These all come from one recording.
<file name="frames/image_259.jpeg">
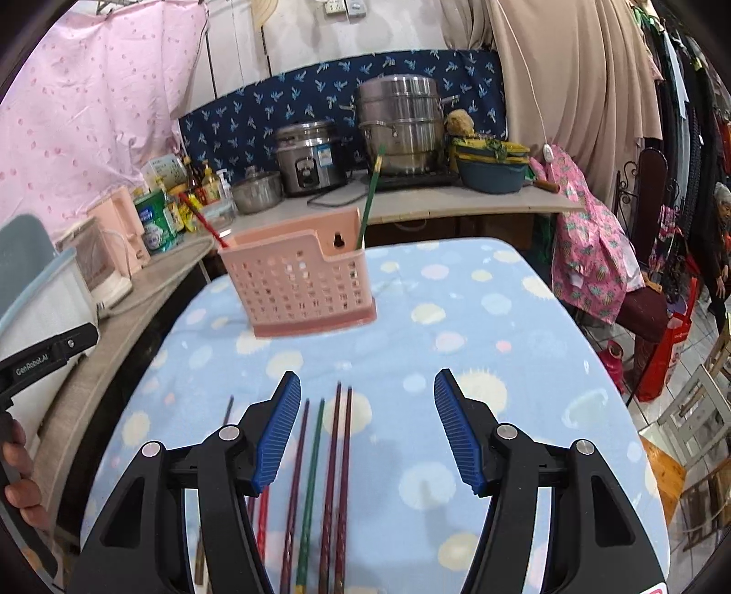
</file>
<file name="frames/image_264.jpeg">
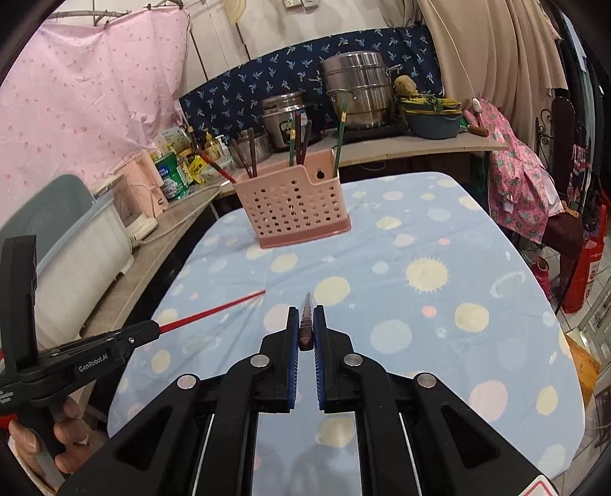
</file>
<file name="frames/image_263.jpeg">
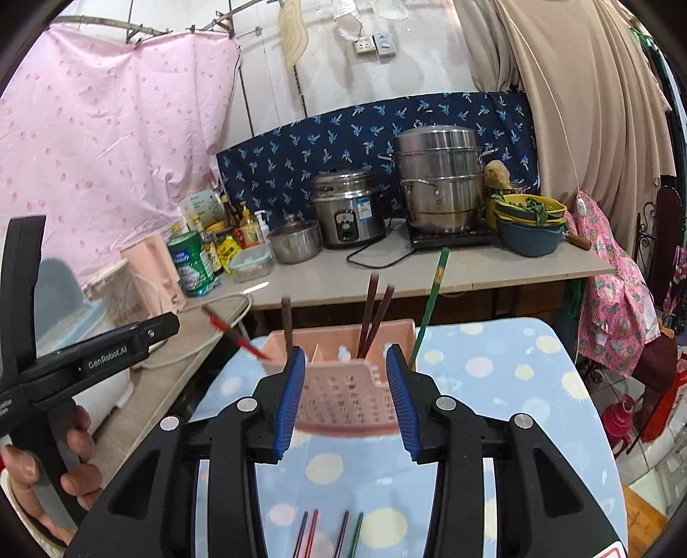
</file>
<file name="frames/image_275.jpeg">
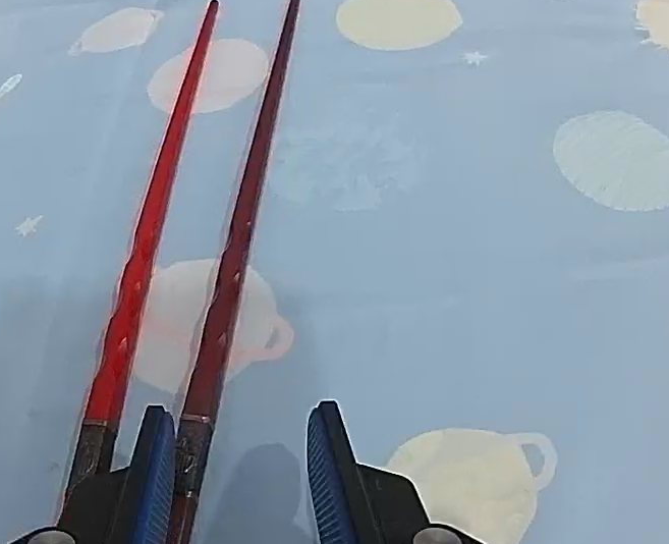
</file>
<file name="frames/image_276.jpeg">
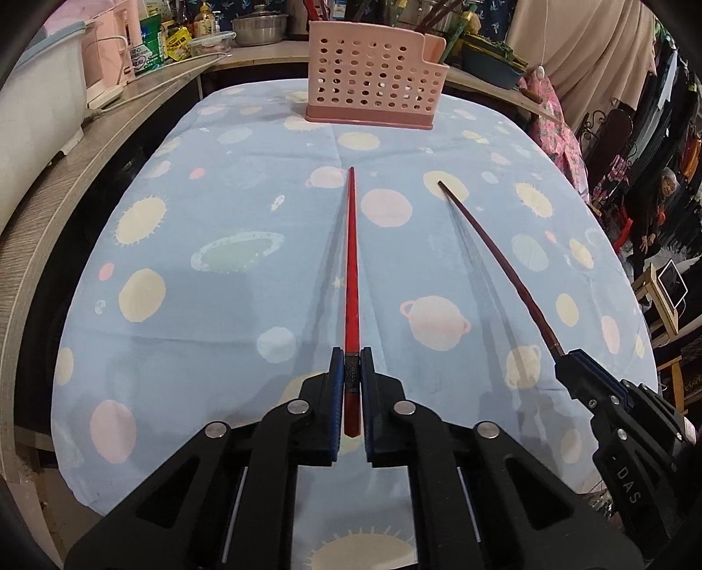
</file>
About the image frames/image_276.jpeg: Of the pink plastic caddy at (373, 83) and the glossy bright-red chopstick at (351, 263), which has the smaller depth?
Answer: The glossy bright-red chopstick is nearer the lens.
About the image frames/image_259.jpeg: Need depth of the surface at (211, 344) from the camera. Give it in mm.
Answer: Estimated at 402 mm.
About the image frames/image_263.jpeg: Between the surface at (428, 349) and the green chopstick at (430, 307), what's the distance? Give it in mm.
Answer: I'd say 198 mm.
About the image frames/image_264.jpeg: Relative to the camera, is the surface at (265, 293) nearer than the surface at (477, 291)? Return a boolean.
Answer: False
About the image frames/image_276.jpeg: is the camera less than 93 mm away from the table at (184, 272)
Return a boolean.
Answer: False
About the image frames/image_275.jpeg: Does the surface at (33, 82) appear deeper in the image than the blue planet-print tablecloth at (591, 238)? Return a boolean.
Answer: True
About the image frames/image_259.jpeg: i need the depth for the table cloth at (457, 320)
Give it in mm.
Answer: It's roughly 362 mm from the lens.
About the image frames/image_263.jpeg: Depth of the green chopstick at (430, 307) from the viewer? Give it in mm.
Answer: It's roughly 287 mm from the lens.
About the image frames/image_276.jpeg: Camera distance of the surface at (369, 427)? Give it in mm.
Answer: Looks like 73 mm.
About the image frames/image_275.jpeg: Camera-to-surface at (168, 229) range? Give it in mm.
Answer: About 181 mm from the camera.
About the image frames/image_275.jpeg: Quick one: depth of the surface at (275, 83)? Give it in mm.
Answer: It's about 220 mm away.
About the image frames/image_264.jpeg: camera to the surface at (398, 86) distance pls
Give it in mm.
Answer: Approximately 758 mm.
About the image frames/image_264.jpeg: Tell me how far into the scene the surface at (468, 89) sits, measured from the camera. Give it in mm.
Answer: Around 732 mm.
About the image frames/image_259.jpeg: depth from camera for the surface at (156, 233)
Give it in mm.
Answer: 695 mm, roughly.
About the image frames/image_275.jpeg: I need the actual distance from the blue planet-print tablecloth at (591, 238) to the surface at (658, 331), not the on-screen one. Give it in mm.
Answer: Looks like 34 mm.
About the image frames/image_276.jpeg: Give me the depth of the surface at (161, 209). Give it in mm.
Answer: Close to 207 mm.
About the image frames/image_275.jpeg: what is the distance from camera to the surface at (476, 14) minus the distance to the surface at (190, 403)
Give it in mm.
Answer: 99 mm behind.
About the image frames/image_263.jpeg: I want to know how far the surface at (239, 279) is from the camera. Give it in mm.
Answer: Estimated at 825 mm.
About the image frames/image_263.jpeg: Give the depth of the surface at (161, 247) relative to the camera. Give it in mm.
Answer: I'd estimate 573 mm.
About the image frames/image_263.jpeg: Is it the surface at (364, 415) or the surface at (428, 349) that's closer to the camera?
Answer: The surface at (364, 415) is nearer the lens.
